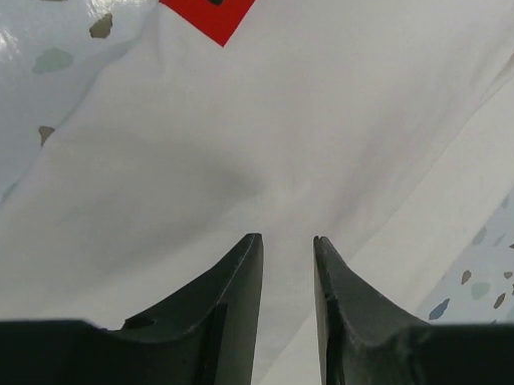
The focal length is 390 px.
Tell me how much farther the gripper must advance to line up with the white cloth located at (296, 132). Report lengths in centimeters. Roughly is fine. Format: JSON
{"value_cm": 6}
